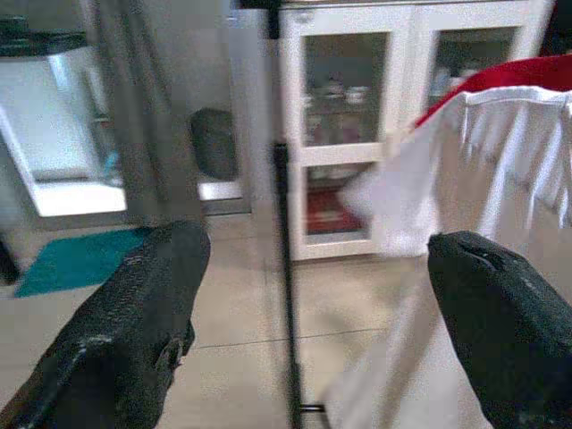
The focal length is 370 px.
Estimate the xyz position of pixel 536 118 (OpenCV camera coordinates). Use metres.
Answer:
(0.193, -0.076, 0.284)

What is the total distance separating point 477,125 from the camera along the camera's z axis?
12.95 inches

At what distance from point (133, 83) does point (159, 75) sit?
0.253ft

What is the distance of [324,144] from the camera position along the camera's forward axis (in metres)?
1.05

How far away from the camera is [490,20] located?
924mm

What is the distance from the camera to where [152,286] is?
6.8cm

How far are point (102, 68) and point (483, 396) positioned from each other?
3.925 feet

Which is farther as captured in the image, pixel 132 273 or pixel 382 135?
pixel 382 135

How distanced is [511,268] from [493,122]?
0.961 feet

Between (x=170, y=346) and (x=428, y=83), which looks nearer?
(x=170, y=346)

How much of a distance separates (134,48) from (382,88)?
0.70 metres

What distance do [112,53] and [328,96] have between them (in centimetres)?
61.5

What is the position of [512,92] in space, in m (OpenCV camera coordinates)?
(0.183, -0.101, 0.299)

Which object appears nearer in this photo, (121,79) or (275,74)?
(275,74)

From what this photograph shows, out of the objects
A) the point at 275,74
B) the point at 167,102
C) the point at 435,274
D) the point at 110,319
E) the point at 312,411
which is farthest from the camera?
the point at 167,102

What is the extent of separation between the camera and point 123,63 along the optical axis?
3.334 feet

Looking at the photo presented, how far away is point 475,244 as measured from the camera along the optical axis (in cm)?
8.1

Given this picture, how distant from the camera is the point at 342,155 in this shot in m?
1.04

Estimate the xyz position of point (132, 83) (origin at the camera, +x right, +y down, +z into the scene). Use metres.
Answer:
(-0.456, -0.380, 1.045)

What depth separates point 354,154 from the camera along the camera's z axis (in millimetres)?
1049

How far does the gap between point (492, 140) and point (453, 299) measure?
28.1 centimetres

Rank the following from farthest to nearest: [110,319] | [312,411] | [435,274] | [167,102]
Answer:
[167,102]
[312,411]
[435,274]
[110,319]

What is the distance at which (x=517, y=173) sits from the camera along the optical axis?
30.3cm
